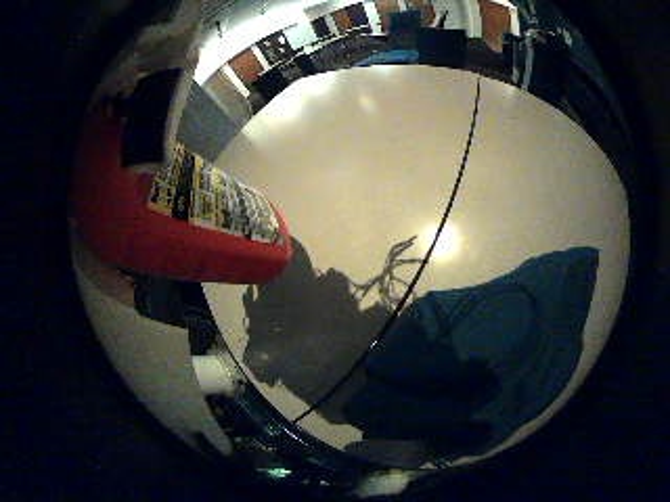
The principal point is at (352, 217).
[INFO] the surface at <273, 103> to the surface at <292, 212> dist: 71.6 cm.
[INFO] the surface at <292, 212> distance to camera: 24.5 cm.
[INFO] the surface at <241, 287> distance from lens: 21.5 cm.
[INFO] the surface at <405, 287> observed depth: 14.5 cm.
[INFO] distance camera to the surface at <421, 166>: 20.3 cm.
